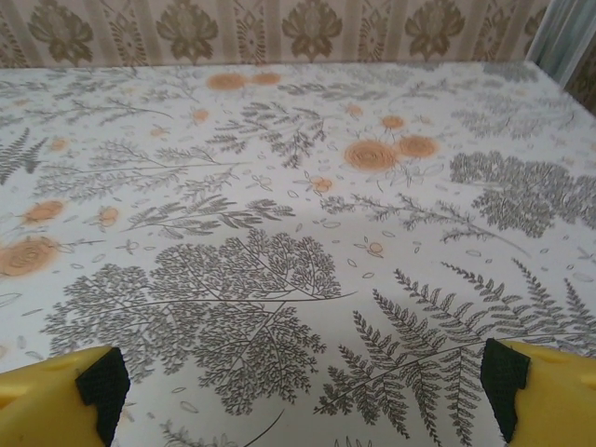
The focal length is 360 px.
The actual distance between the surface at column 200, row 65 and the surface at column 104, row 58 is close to 12.7 centimeters.
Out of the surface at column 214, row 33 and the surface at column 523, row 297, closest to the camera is the surface at column 523, row 297.
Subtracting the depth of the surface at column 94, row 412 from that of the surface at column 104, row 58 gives 34.3 centimeters.
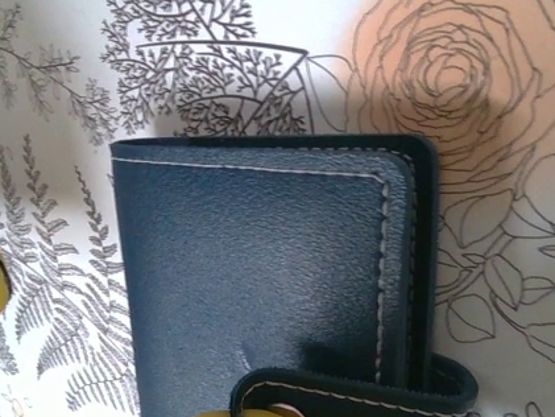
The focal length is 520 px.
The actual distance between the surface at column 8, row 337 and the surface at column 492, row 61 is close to 21.1 centimeters.
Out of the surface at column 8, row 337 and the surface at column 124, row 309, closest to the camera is the surface at column 124, row 309.
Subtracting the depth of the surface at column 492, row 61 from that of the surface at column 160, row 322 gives 3.4 centimeters.
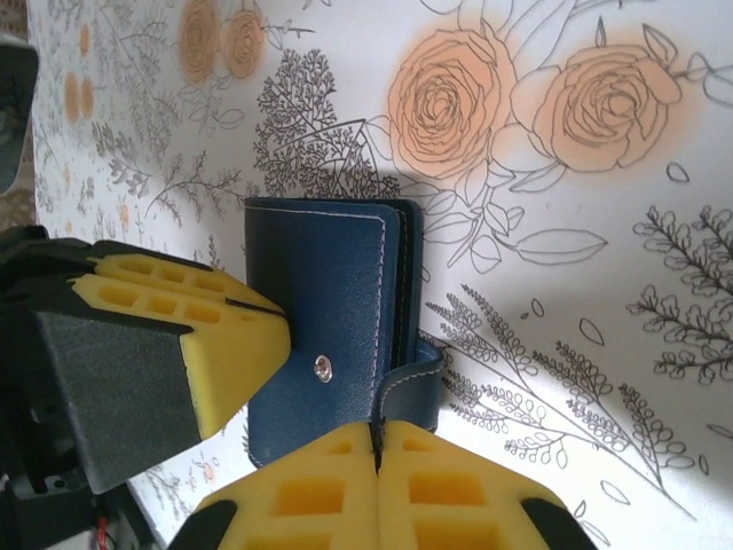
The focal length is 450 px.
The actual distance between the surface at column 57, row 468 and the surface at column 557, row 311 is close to 15.0 centimeters.
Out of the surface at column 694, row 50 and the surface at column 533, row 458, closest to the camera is the surface at column 694, row 50.
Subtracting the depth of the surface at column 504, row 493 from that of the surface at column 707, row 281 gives 2.1 centimeters.
